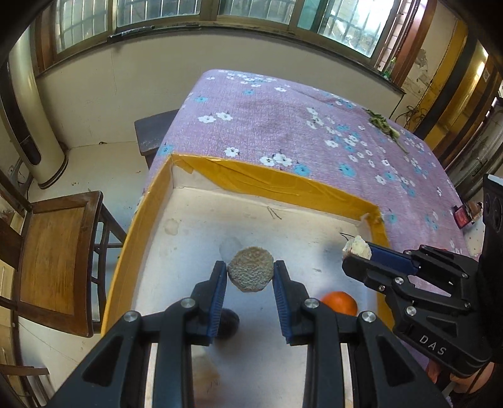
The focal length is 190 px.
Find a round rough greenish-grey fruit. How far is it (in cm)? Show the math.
Position in the image: (251, 272)
Edges: (227, 269), (273, 269)
Span in the image = 273 − 227 = 46 px
Real span ≈ 2.8 cm
Distance from the camera = focal length × real span / span in the image = 190 × 2.8 / 46 = 11.6 cm
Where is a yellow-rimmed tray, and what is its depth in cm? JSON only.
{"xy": [277, 184], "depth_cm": 18.0}
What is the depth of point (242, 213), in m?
0.186
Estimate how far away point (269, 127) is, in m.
0.284
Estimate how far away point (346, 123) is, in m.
0.368
